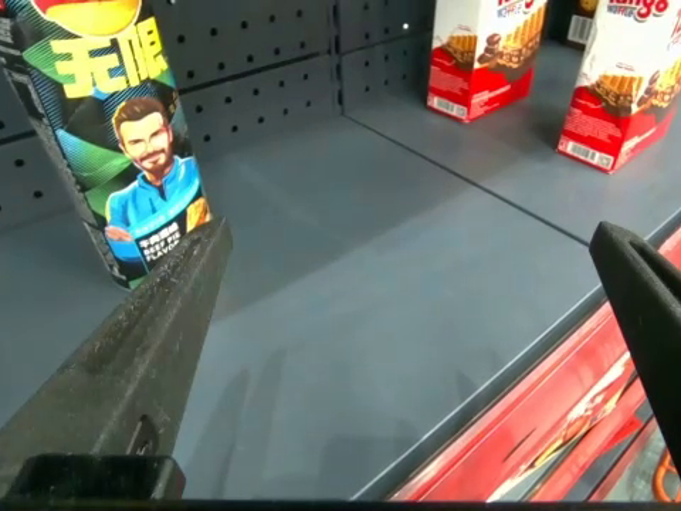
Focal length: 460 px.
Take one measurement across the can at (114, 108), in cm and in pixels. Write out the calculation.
Physical size ≈ 6.1 cm
Endpoints: (45, 146), (172, 78)
Size in pixels = √((172 − 45)² + (146 − 78)²) = 144 px
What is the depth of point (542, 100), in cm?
42.3
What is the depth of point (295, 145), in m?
0.361
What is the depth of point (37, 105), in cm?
18.2
